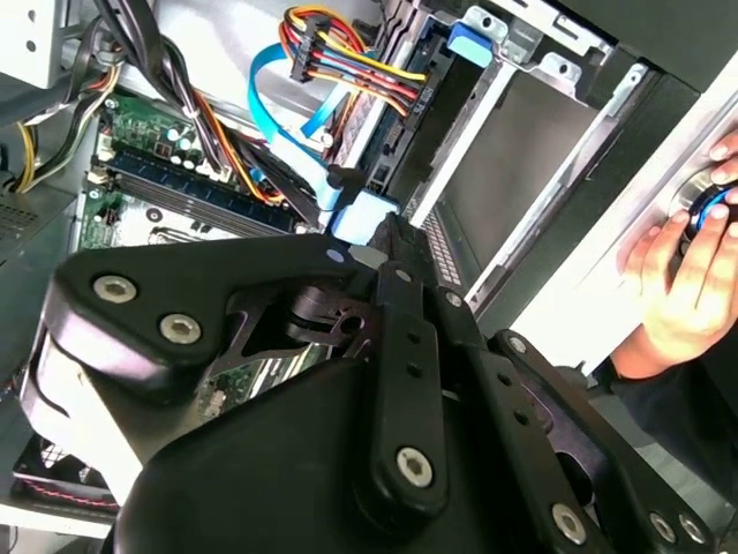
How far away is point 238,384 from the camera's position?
0.447 meters

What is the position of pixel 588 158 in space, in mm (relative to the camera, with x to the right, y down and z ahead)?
(90, -47, 184)

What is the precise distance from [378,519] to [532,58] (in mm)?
174

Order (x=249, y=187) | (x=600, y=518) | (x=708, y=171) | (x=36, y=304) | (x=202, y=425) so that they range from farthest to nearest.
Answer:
(x=708, y=171) → (x=36, y=304) → (x=249, y=187) → (x=600, y=518) → (x=202, y=425)

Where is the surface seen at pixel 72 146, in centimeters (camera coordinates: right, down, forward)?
(-20.8, -9.0, 31.8)

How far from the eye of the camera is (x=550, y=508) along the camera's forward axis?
0.219 ft

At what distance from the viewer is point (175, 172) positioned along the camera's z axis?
325 millimetres

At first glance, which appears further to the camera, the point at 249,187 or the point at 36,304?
the point at 36,304

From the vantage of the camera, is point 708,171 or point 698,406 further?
point 698,406

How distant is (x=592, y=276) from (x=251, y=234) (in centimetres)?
31.4

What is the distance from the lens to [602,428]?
3.92 inches

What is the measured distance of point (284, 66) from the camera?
0.314 meters

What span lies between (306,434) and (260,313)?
0.122ft

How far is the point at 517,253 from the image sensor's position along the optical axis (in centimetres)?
20.7

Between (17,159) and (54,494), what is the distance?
0.240 meters

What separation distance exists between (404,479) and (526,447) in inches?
1.08

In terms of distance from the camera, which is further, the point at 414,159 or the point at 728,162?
the point at 728,162

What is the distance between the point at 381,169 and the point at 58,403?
0.506ft

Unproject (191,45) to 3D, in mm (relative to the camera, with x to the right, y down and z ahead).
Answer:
(-118, -154, 304)

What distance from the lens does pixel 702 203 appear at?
1.199 feet

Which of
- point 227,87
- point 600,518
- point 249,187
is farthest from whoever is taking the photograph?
point 227,87

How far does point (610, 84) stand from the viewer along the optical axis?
169 millimetres

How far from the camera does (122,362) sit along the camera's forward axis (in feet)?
0.217
